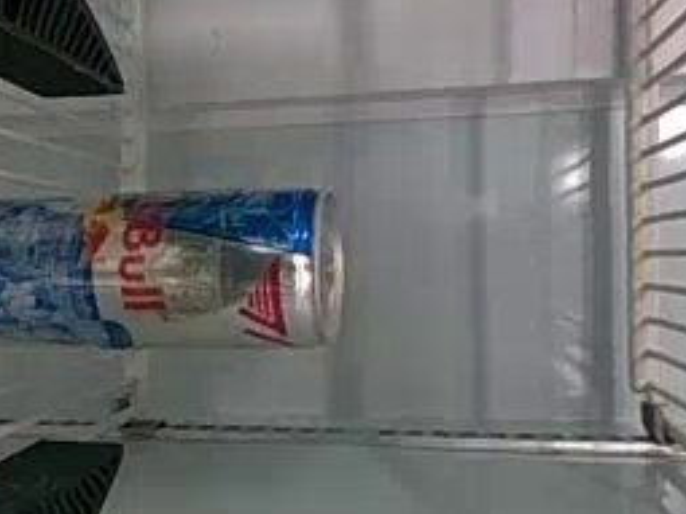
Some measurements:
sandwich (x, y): No sandwich in view
